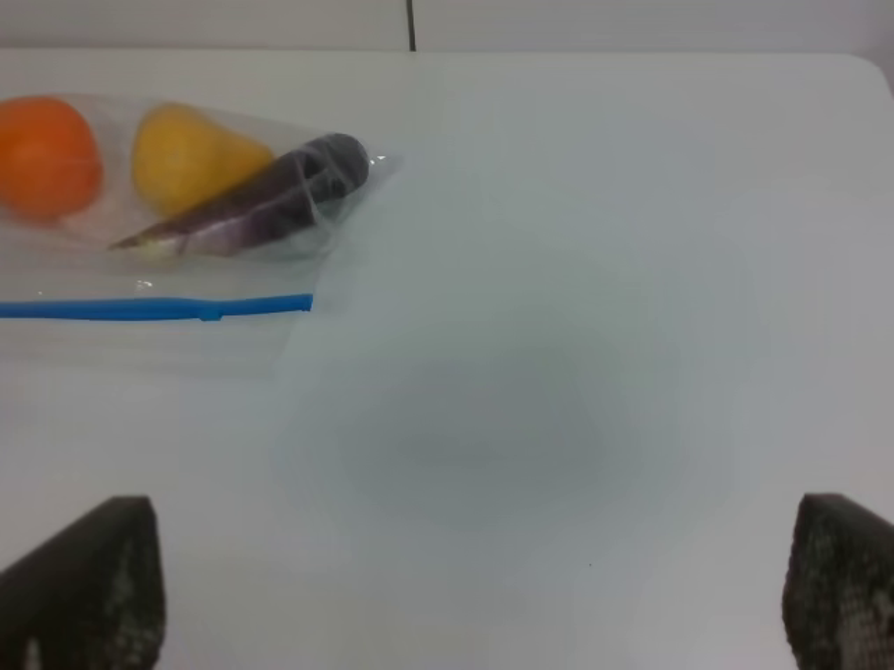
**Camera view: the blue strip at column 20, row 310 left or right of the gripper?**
Left

